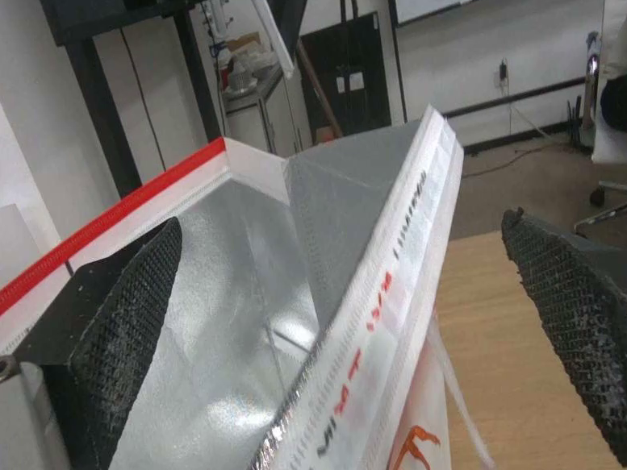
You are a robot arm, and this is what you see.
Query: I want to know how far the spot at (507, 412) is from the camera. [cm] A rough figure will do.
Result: 42cm, roughly.
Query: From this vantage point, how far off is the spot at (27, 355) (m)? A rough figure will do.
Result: The camera is 0.07m from the spot at (27, 355).
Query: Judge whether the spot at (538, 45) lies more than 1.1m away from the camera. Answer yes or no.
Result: Yes
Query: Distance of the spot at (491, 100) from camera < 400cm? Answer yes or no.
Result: Yes
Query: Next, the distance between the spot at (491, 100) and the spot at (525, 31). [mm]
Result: Roughly 379mm in a straight line.
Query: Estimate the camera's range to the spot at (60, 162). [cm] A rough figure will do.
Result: The camera is 78cm from the spot at (60, 162).
